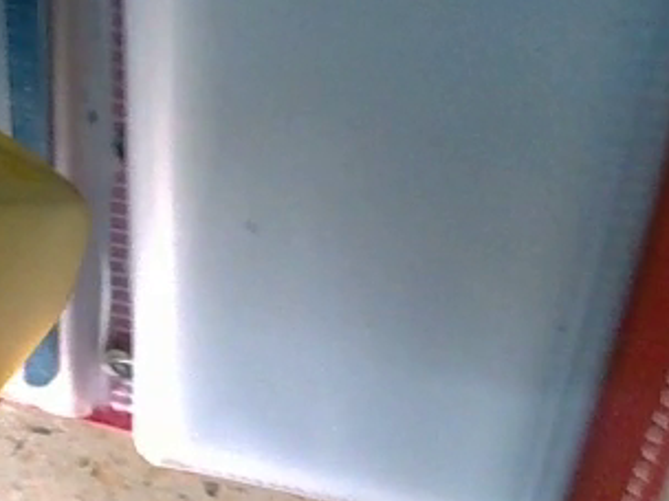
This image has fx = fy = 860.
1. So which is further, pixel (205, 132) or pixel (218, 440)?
pixel (218, 440)
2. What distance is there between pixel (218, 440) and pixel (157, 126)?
49 mm
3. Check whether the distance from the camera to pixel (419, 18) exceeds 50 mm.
yes
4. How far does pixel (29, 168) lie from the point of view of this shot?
85 mm
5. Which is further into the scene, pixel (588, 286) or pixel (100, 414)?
pixel (100, 414)
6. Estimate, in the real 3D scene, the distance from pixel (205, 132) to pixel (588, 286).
49 mm
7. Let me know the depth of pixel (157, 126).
109 mm
